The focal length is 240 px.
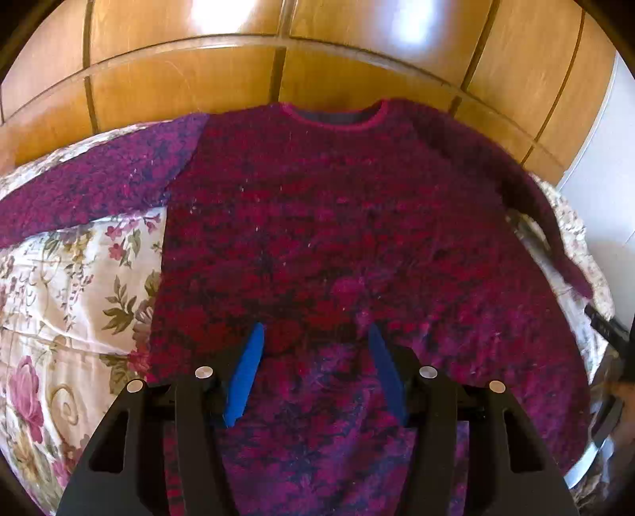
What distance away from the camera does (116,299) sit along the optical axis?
125 mm

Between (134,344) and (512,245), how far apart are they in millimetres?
354

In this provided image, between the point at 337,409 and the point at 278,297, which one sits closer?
the point at 337,409

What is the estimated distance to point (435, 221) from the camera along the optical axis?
0.199 metres

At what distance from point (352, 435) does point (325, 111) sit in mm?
497

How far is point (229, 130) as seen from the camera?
23.2 cm

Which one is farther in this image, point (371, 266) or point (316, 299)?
point (371, 266)

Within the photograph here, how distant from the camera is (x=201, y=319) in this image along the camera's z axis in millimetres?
117

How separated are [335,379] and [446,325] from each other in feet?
0.261

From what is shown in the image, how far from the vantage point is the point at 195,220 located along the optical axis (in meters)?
0.157

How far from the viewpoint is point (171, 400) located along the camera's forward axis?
2.47 inches

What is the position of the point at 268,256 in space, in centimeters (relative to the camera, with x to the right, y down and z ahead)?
(-3.0, -0.5, 14.8)

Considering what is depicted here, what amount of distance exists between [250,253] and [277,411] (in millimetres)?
93

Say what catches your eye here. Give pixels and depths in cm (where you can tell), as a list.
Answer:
- sweater (337,238): 16.6 cm
- wooden panelled wall (191,79): 30.1 cm
- floral bedspread (72,278)

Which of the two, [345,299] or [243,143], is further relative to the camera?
[243,143]

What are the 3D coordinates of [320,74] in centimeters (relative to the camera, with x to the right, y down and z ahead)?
(0.8, -35.1, 34.8)

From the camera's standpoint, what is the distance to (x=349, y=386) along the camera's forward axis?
11.2cm

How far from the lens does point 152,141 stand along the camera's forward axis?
20.0cm
